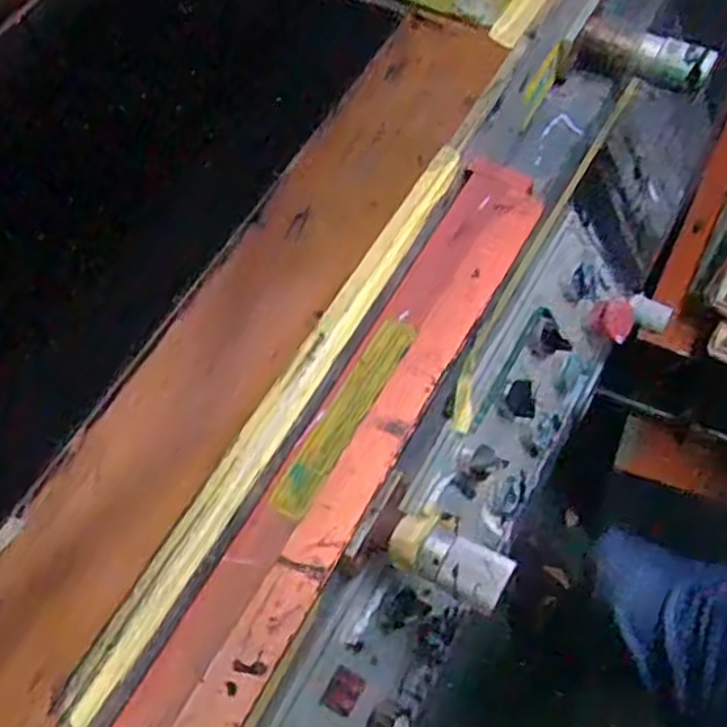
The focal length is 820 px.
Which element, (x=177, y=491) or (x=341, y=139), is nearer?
(x=177, y=491)

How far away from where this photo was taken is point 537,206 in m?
0.504

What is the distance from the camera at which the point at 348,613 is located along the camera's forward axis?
1.713 ft

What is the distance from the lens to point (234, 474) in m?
0.413

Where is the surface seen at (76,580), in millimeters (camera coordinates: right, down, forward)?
(-136, 103, 401)

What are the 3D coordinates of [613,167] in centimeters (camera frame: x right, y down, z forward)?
(21.2, -16.6, 68.4)

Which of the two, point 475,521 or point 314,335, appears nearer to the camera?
point 314,335

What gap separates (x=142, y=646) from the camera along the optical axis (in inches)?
14.88

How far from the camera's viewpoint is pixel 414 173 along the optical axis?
1.640 ft

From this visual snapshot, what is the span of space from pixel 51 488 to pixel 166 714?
124mm

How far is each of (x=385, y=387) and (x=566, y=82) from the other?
31.1cm

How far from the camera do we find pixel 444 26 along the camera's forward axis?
546 mm

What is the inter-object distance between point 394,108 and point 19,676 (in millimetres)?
374

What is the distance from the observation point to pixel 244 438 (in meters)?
0.423

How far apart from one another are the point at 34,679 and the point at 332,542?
145 mm

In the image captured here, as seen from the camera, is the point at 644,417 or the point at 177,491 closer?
the point at 177,491

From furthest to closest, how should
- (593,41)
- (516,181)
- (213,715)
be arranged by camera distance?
(593,41) > (516,181) > (213,715)

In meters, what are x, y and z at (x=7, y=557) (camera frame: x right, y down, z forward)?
(-0.169, 0.092, 0.403)

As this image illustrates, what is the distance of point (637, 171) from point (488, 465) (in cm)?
30.9

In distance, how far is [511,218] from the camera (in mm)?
494

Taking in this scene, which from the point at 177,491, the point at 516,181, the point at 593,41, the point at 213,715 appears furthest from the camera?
the point at 593,41

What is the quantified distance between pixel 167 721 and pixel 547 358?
38.1cm

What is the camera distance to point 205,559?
395 mm
